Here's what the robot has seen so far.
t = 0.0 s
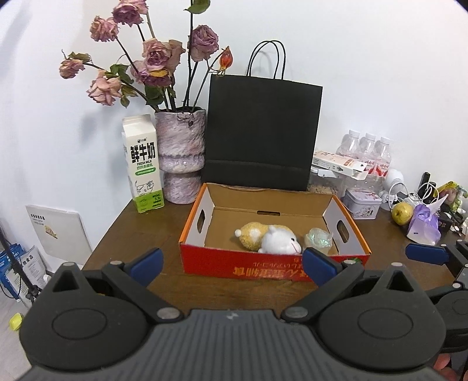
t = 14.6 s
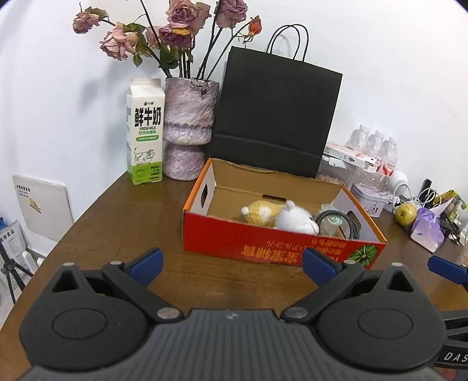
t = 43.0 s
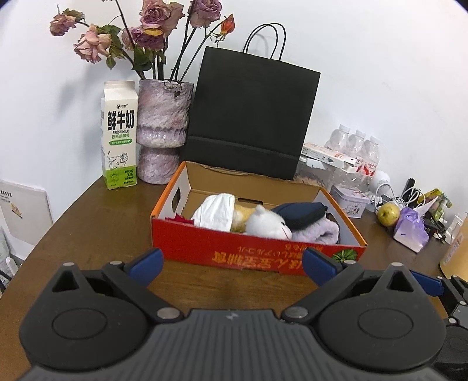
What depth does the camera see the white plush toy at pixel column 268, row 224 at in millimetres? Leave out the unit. 278
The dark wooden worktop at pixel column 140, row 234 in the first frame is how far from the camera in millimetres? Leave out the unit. 445
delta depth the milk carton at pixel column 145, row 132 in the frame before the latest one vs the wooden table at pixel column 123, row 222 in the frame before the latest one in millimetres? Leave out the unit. 75
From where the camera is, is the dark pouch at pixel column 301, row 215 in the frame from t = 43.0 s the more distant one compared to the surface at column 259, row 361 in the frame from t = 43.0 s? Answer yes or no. Yes
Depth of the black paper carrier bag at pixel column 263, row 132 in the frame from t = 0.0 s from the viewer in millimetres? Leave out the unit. 474
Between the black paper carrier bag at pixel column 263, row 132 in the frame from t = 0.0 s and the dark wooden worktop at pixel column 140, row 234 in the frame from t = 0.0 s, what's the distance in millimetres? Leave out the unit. 356
